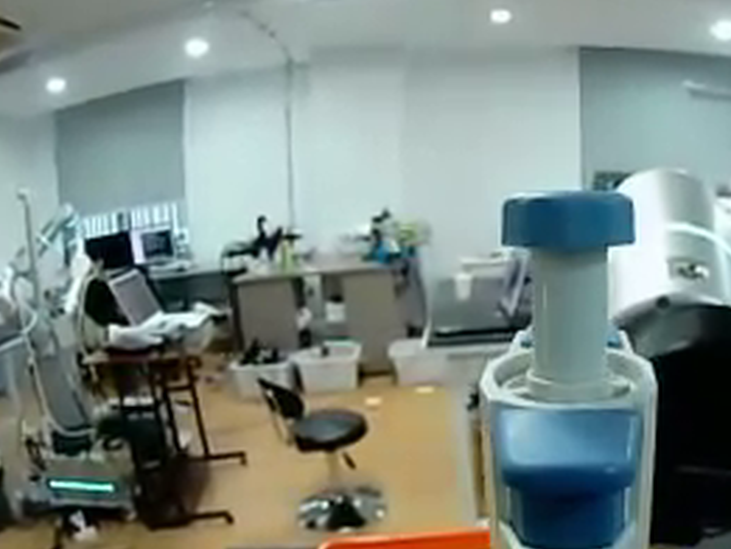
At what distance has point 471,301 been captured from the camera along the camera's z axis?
2.25 meters

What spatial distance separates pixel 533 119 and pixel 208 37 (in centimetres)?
286.0

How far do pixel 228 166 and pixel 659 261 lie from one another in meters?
5.49

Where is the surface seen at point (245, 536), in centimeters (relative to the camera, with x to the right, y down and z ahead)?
(-53.0, 98.6, 216.3)

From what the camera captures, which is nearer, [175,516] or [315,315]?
[175,516]

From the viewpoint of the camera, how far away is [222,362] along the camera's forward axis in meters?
4.72

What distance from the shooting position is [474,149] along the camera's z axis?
5.07m

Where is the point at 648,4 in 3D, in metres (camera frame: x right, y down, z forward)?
(1.808, -1.959, 3.518)

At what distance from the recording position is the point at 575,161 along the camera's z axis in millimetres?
5013

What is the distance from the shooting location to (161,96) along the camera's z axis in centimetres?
549.0

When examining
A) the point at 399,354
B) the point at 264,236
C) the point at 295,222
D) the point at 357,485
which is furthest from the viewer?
the point at 295,222

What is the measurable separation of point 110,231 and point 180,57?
1.95 meters

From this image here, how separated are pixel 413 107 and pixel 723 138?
2.98 m

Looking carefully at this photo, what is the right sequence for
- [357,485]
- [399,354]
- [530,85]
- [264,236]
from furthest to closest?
[530,85]
[264,236]
[399,354]
[357,485]

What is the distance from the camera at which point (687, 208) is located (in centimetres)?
34.3

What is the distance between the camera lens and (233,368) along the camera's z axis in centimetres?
373.2

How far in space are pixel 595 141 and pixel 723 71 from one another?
155.9 centimetres

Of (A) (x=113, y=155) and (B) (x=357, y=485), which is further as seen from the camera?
(A) (x=113, y=155)

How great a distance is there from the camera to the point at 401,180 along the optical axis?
5162 mm

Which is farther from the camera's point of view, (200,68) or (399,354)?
(200,68)

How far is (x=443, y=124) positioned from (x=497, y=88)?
1.872 ft

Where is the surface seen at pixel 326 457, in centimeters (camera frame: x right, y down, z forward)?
(-22.0, 87.4, 281.9)

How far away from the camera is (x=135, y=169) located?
18.410 feet
